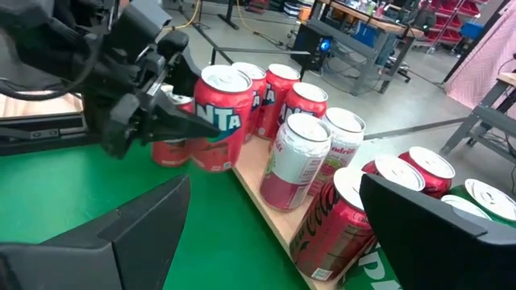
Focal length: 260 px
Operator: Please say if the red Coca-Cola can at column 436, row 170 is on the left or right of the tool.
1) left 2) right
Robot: 2
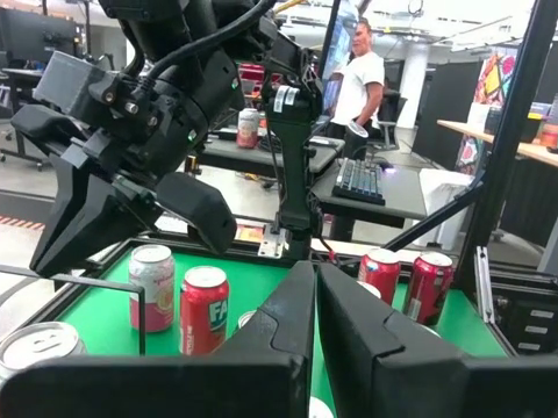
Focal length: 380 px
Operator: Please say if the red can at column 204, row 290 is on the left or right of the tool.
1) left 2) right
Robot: 1
